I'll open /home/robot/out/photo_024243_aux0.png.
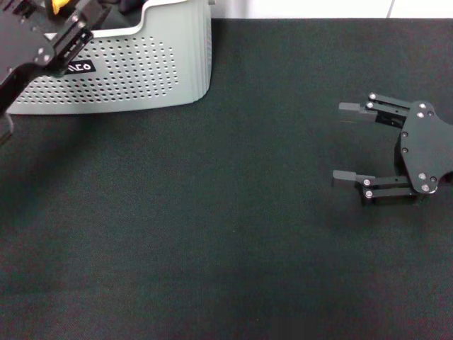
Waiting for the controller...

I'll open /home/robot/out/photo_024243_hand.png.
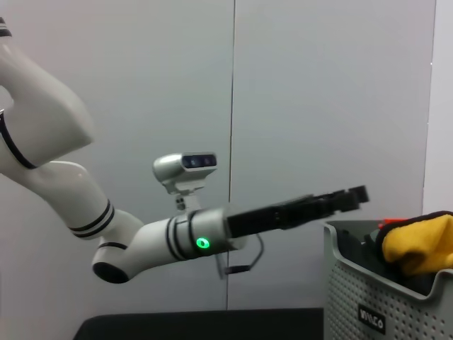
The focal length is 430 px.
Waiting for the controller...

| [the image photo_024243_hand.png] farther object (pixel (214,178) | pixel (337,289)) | Pixel (214,178). |
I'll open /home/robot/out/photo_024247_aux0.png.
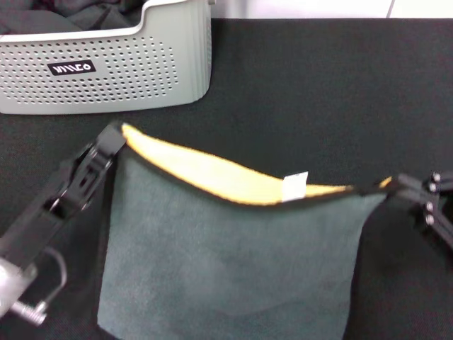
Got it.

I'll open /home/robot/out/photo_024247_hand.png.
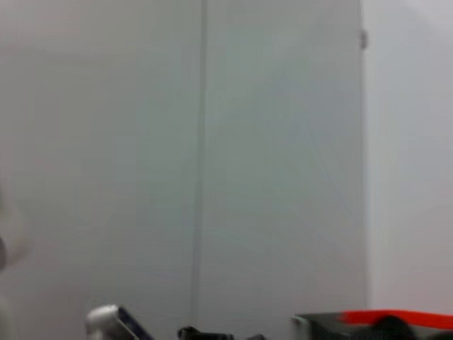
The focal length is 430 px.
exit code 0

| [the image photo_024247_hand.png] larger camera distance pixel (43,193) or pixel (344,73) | Pixel (344,73). |
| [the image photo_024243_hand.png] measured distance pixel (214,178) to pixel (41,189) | 15 in. |
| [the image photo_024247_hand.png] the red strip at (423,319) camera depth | 30 in. |
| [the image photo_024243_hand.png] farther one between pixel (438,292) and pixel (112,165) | Pixel (112,165). |
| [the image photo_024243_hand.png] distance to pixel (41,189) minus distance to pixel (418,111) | -16 in. |
